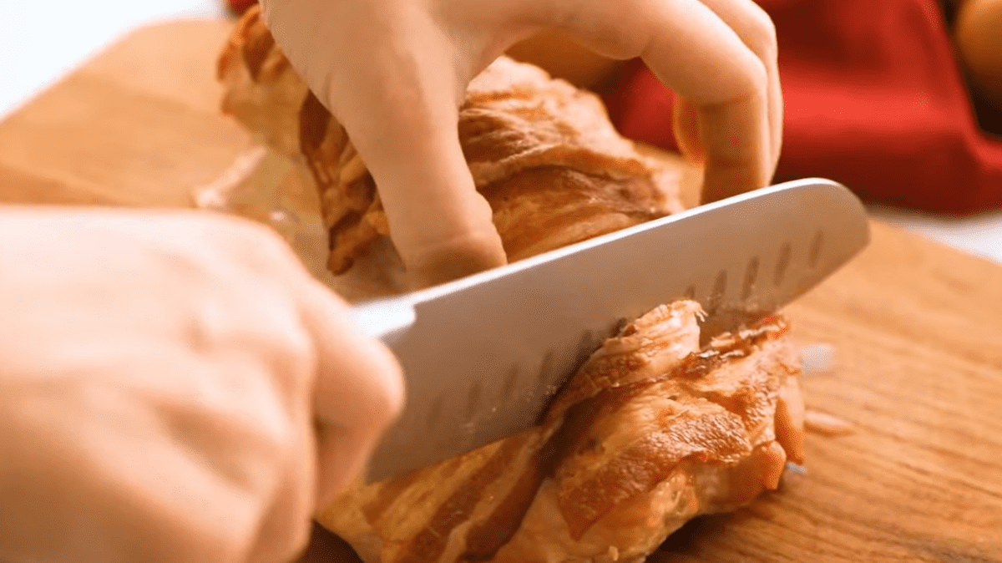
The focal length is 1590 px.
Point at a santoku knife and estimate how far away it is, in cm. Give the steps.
Position in the image: (586, 302)
Endpoints: (370, 463), (858, 202)
Size in the image = sqrt((858 - 370)**2 + (463 - 202)**2) = 553 px
True size ~ 13.5 cm
Depth = focal length * true size / size in the image = 1590 * 13.5 / 553 = 38.8 cm
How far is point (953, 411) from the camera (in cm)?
48.4
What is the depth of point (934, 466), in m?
0.464
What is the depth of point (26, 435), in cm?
25.9
